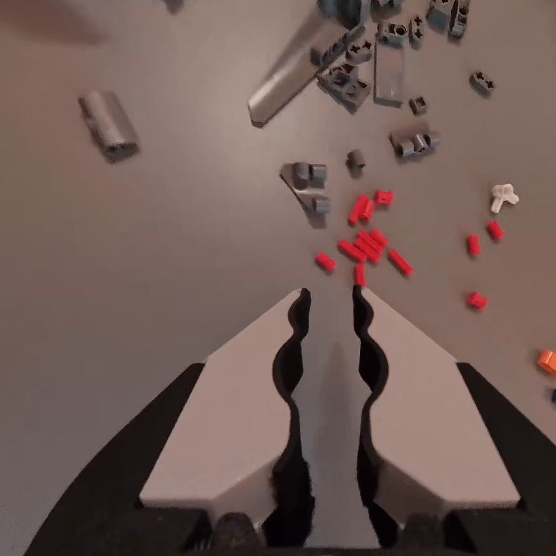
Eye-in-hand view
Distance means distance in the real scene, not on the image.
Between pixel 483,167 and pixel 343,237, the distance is 3.7 inches.
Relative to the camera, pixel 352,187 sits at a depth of 7.6 inches.
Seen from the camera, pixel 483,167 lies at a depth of 8.0 inches.
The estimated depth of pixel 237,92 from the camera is 7.8 inches.
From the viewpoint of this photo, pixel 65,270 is 6.9 inches away.
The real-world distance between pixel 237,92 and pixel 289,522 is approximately 8.2 inches.
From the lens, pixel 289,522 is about 6.2 inches away.
